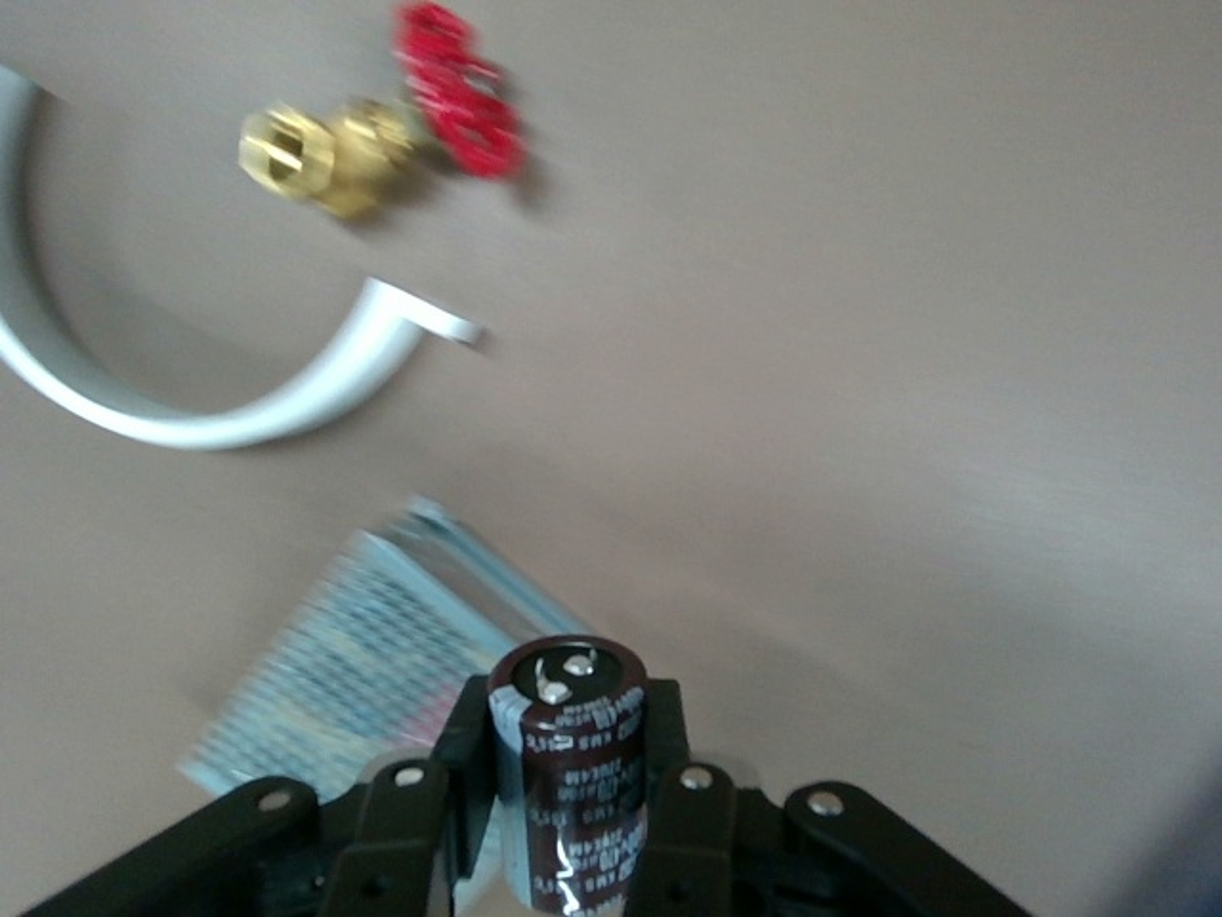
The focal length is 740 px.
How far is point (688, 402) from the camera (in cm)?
25.5
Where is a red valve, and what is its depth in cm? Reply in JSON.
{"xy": [455, 85], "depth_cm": 20.4}
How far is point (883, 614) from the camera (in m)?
0.26
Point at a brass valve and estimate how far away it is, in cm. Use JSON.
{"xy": [340, 163], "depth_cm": 22.2}
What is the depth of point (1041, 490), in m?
0.25
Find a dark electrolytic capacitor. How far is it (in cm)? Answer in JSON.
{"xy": [566, 696], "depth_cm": 13.7}
